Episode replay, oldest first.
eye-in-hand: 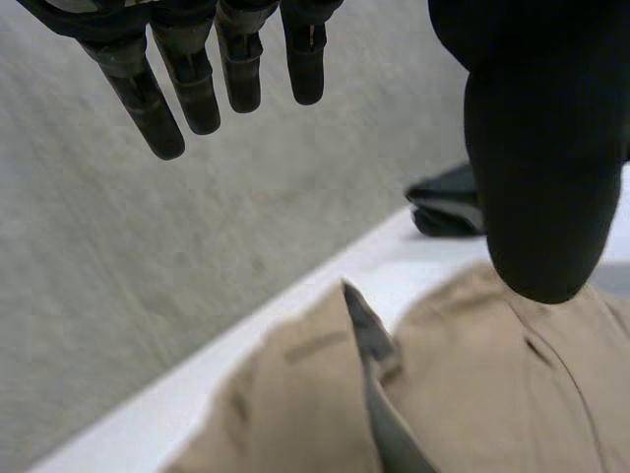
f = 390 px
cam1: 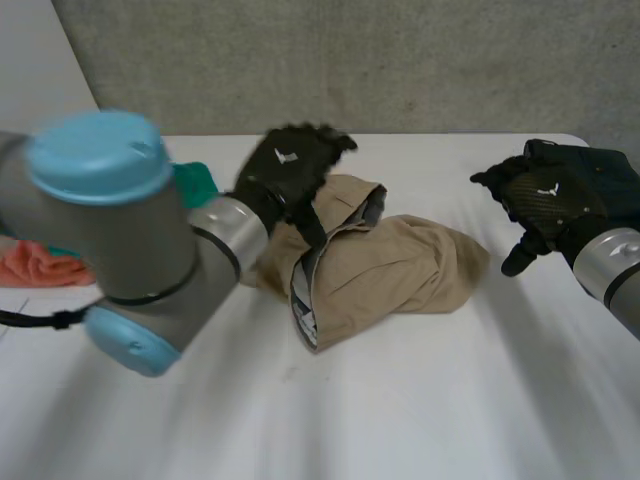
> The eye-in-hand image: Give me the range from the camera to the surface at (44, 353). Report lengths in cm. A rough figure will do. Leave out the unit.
52
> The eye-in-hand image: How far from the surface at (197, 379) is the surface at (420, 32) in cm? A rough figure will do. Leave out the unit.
99
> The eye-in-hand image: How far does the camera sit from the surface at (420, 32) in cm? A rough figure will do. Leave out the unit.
102
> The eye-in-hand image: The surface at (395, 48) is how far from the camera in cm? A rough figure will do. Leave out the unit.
96
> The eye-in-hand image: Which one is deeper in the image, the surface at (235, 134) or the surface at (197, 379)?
surface at (235, 134)
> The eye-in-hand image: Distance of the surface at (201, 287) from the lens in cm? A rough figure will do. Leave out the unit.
65
